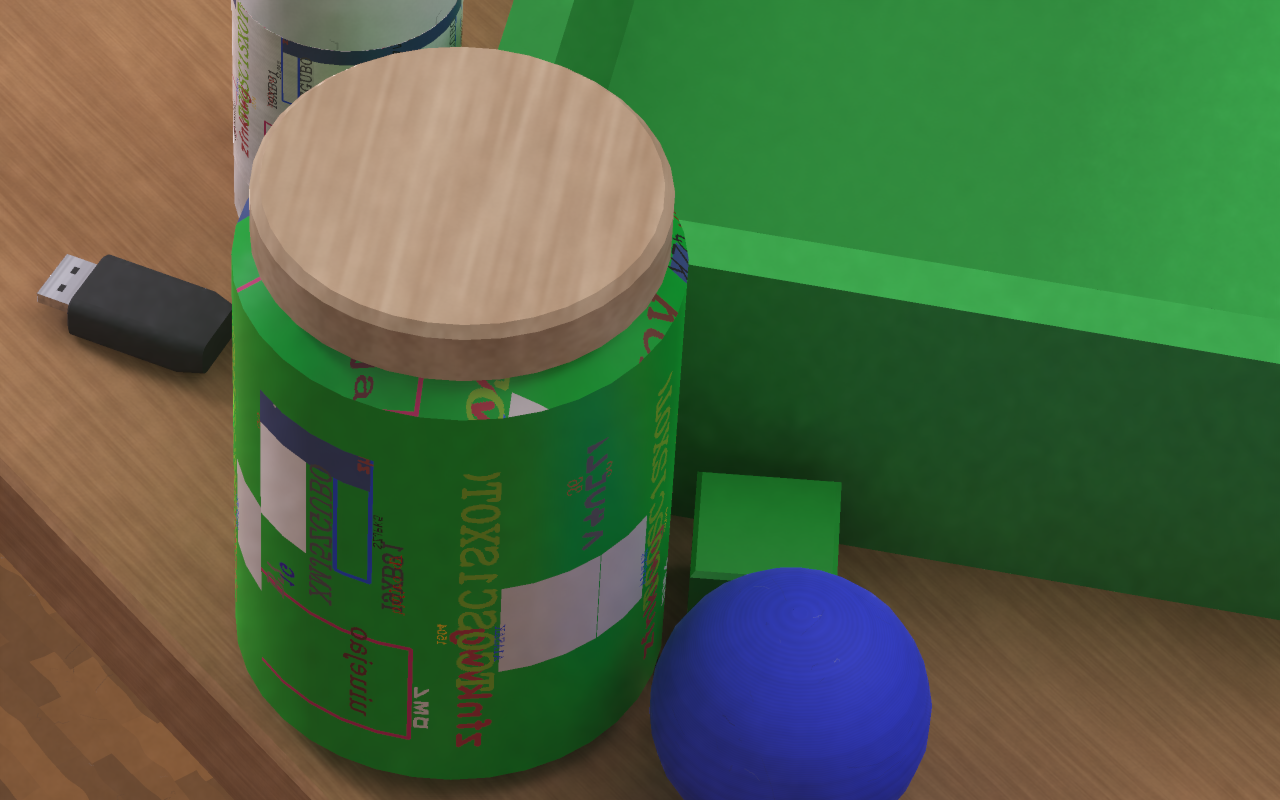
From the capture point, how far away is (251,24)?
1.187 metres

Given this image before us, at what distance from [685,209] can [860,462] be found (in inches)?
4.27

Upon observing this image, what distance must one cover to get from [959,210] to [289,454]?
0.765 feet

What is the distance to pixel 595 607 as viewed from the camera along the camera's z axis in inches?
43.09

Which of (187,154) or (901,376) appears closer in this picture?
(901,376)

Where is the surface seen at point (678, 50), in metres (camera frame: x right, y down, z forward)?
(0.009, -0.082, 1.279)

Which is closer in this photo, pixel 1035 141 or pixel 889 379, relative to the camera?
pixel 889 379

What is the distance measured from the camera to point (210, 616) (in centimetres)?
115.2

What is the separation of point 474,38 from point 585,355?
0.249 meters

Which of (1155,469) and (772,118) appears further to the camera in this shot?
(772,118)

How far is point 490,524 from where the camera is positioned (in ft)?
3.486

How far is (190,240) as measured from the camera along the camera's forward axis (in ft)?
4.040

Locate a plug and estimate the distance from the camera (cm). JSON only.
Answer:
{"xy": [140, 312], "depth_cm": 120.0}

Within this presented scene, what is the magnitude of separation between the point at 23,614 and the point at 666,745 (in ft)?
3.152

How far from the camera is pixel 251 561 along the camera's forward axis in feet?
3.631

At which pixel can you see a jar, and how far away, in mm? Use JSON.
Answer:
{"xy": [455, 411], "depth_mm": 1041}

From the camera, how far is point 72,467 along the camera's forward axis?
118.1 centimetres

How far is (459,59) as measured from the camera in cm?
108.3

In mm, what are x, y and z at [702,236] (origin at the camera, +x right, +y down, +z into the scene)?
(13, -34, 1131)
